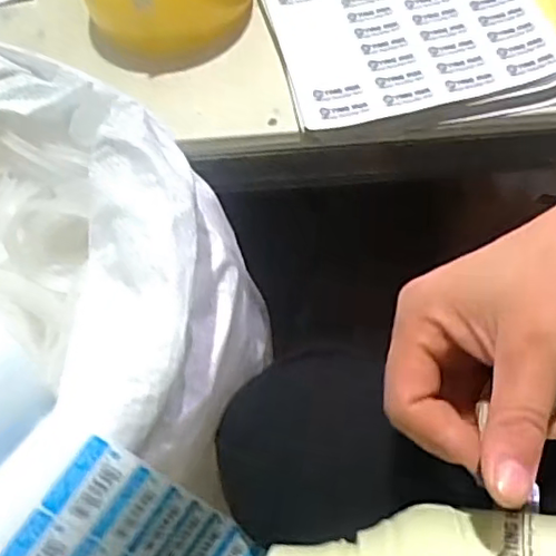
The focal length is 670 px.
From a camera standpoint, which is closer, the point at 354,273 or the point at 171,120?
the point at 171,120

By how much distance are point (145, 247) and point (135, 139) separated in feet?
0.205

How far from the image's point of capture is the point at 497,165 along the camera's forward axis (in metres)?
0.548

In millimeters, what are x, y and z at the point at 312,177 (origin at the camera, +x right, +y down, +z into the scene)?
(29, -83, 558)

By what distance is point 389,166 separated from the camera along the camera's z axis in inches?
21.62

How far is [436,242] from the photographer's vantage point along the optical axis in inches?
41.43

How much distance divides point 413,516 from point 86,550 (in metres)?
0.147

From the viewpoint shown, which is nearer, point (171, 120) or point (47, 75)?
point (47, 75)

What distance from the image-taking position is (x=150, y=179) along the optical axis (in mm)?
367

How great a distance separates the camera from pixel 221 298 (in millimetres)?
406

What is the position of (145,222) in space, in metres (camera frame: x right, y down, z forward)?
(-0.068, -0.029, 0.358)

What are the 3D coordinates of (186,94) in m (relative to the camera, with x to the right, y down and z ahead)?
(-0.073, -0.150, 0.560)

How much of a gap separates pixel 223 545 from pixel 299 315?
2.363ft

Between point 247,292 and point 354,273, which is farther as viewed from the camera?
point 354,273

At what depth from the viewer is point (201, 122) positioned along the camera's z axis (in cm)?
56.9

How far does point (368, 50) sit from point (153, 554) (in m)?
0.385

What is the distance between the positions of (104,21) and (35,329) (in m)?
0.297

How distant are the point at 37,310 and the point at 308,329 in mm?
729

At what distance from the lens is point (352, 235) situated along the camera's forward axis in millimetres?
1039

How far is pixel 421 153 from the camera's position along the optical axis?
0.532m

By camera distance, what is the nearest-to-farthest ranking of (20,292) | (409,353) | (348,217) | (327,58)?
(409,353), (20,292), (327,58), (348,217)

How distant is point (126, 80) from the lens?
561 mm

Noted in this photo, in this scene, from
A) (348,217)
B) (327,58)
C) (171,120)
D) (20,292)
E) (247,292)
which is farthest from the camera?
(348,217)
